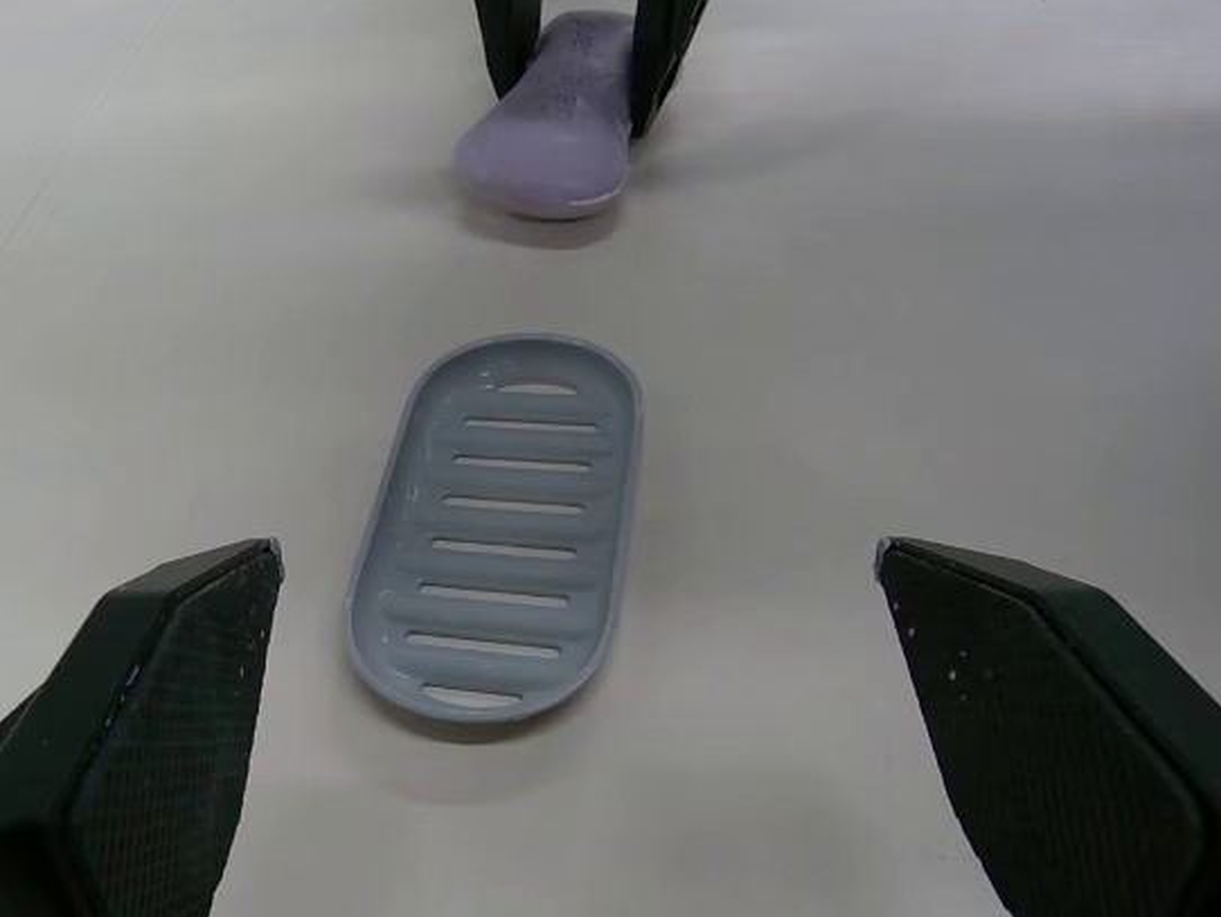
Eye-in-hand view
Operator: is the purple soap over 0.7 in wide
(yes/no)
Robot: yes
